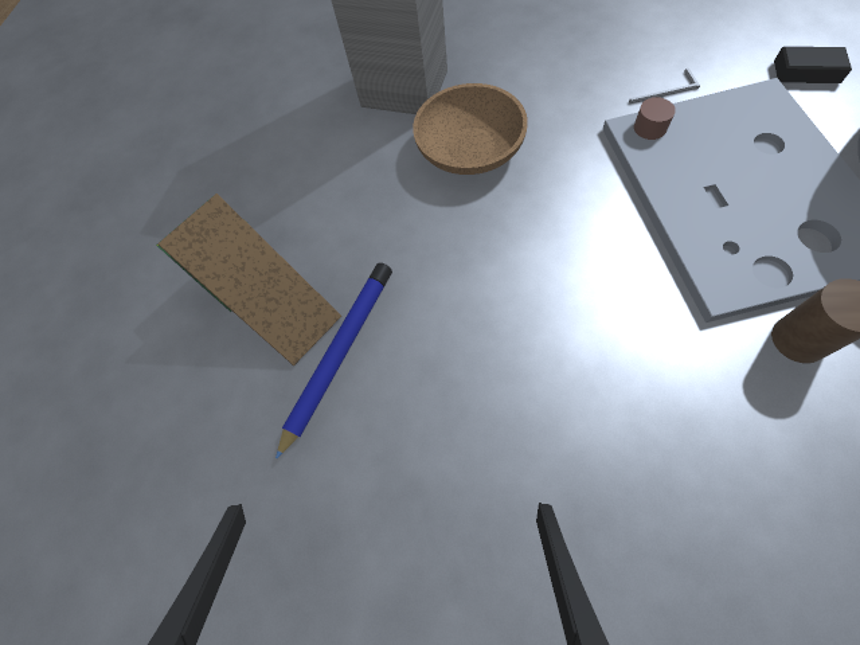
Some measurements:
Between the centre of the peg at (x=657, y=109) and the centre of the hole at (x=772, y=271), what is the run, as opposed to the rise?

13.6 centimetres

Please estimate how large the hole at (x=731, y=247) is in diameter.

1.0 centimetres

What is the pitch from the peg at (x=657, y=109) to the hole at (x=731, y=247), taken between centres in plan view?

11.2 centimetres

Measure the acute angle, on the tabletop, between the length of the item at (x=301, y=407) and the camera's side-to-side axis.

65°

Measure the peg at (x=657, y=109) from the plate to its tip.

1.7 centimetres

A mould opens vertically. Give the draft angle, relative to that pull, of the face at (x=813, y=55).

90°

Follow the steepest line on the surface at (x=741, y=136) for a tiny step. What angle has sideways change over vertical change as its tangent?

90°

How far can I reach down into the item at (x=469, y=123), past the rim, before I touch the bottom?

2.2 centimetres

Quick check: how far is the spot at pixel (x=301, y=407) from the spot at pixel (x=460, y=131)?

24.7 centimetres

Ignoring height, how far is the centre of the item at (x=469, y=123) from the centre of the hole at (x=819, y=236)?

24.3 centimetres

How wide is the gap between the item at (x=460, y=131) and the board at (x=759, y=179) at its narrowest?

6.2 centimetres

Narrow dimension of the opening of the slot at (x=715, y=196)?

0.9 centimetres

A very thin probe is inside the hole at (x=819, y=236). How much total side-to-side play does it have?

2.5 centimetres

